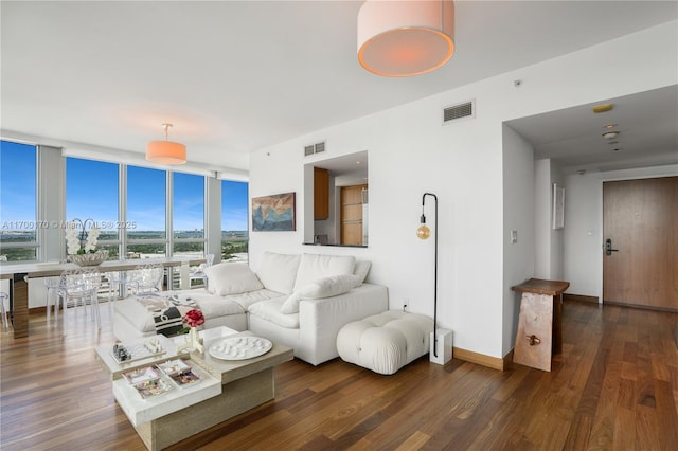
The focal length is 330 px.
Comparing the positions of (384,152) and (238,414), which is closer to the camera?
(238,414)

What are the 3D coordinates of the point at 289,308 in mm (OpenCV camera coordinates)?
(-493, 832, 3252)

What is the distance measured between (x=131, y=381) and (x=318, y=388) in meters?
1.33

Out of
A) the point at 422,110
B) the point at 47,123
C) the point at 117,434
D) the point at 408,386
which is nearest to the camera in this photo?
the point at 117,434

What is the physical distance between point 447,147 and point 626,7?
158 cm

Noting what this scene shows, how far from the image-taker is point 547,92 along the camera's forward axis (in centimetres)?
275

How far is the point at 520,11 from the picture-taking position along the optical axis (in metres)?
2.11

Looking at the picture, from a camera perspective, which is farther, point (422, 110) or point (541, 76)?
point (422, 110)

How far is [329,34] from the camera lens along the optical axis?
7.80ft

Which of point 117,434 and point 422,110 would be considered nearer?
point 117,434

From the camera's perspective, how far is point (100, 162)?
6.06 m

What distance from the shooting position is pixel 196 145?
557 cm

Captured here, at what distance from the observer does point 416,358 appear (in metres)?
3.12

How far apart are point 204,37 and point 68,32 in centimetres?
96

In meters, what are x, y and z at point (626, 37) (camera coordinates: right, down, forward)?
(2.11, -1.38, 2.38)

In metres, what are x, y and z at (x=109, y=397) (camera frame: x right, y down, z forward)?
(-1.74, 1.30, 2.46)

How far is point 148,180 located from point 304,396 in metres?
5.96

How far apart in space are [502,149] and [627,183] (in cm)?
410

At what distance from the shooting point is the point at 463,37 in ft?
7.90

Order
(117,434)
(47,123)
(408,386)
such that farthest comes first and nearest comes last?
(47,123), (408,386), (117,434)

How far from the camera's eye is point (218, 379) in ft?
6.77

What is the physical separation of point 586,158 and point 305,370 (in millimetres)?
4779

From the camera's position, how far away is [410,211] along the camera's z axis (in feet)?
12.0
